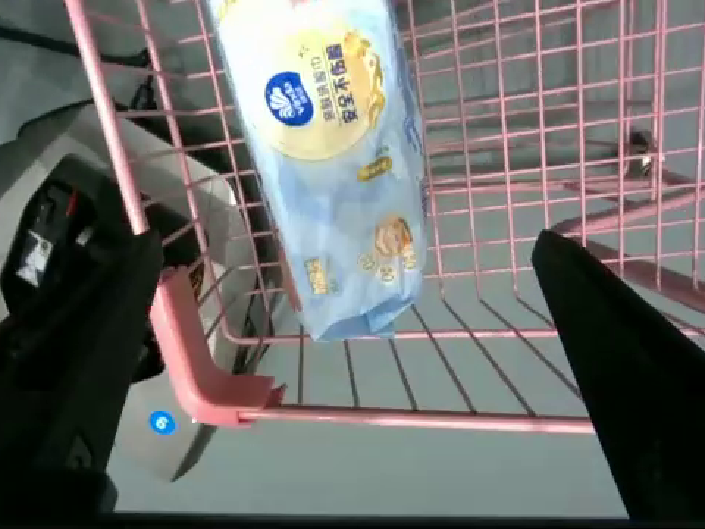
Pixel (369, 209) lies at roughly 23.4 centimeters from the camera.
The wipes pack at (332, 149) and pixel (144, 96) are 64.7 centimeters apart.
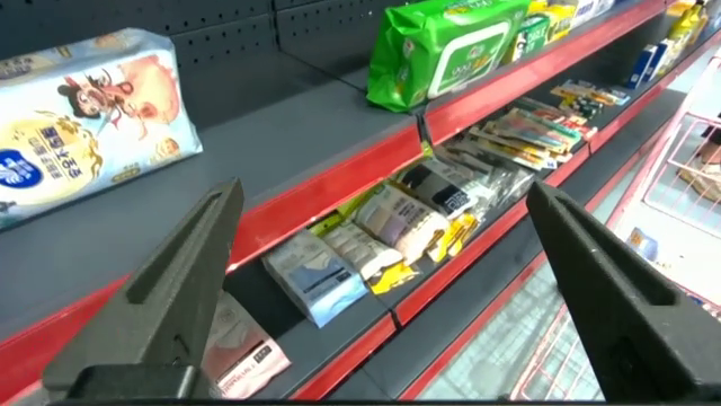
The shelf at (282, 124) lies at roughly 42.5 centimeters from the camera.
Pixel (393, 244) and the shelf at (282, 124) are 43.2 centimeters apart.
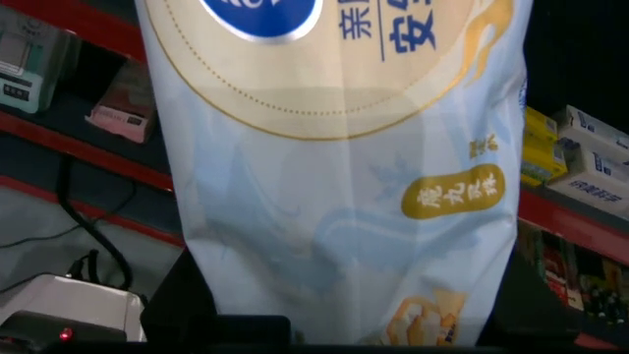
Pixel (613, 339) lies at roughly 81.9 centimeters from the camera.
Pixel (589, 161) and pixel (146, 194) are 109.6 centimeters apart.
